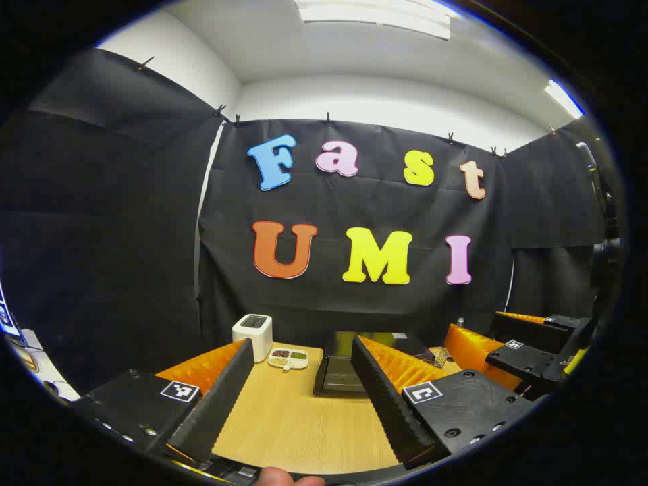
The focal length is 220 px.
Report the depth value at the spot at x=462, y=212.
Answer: The camera is 1077 millimeters from the spot at x=462, y=212.
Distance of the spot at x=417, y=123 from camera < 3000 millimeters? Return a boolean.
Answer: true
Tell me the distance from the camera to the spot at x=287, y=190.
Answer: Looks like 1096 millimeters.
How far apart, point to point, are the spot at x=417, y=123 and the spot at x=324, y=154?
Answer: Approximately 903 millimeters.
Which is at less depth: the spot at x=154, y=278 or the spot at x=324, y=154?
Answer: Looks like the spot at x=154, y=278.
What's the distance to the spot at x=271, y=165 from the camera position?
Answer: Approximately 1098 millimeters.
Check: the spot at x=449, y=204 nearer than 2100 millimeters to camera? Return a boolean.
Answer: true
